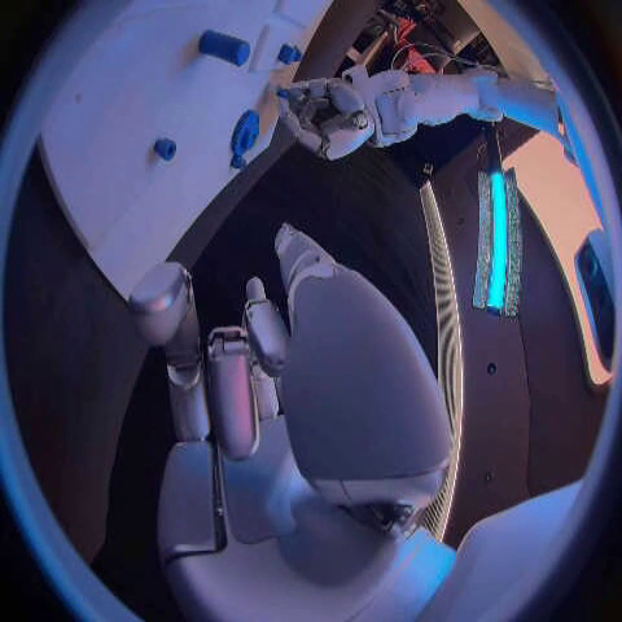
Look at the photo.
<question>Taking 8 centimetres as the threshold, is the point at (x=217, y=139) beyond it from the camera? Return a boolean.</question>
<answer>True</answer>
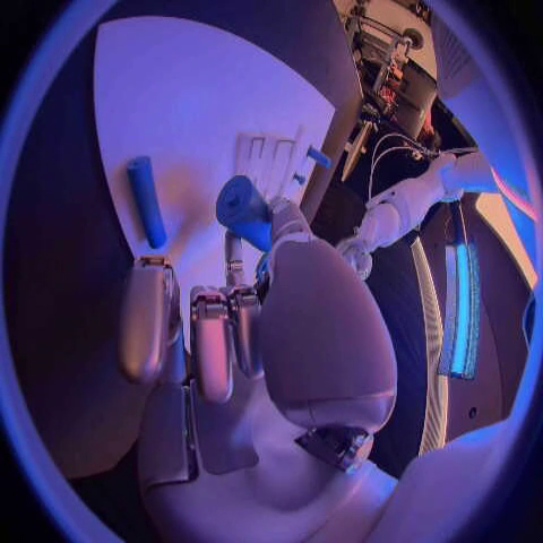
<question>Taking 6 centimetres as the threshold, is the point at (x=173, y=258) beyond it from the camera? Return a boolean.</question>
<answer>True</answer>
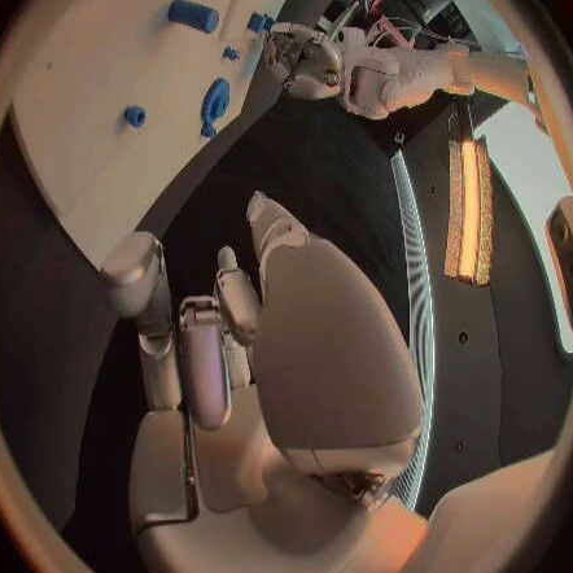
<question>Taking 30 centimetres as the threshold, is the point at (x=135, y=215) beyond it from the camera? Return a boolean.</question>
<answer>False</answer>
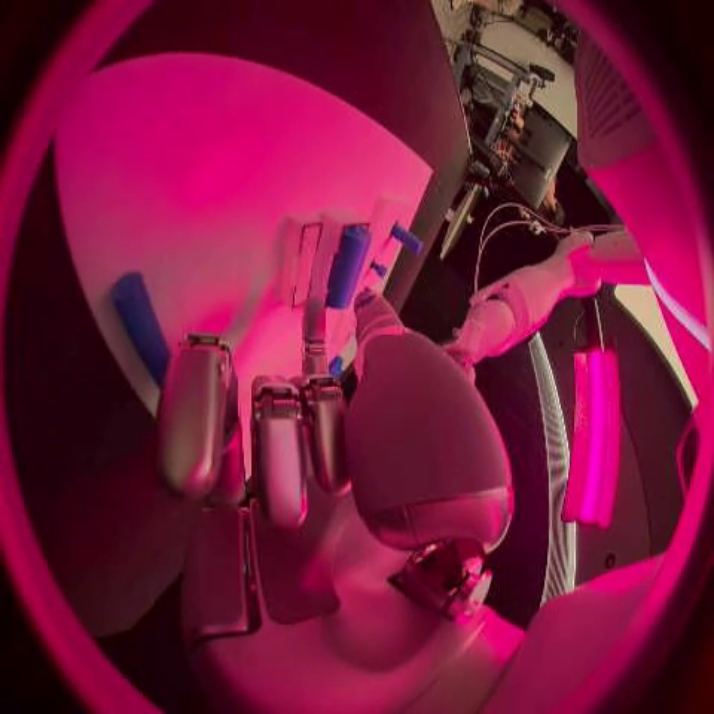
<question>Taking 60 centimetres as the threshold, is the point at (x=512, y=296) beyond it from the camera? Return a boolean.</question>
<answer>False</answer>
